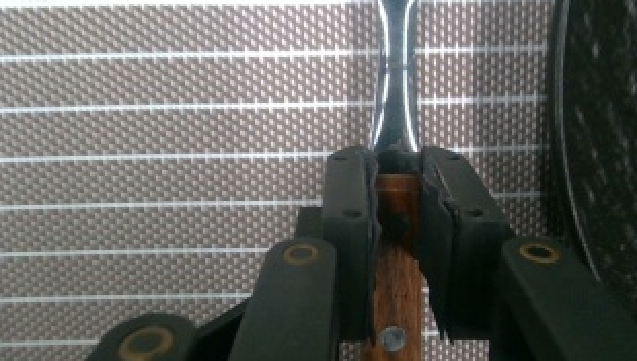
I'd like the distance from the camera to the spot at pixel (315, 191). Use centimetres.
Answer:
Roughly 11.9 centimetres.
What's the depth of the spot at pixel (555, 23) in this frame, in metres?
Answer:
Roughly 0.089 metres.
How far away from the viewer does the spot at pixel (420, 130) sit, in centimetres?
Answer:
Roughly 10.2 centimetres.
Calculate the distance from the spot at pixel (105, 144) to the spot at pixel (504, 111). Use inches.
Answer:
Roughly 4.1 inches.
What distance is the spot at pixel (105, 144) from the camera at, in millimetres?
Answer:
Roughly 118 millimetres.
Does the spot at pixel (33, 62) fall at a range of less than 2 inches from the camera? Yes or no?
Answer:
No.
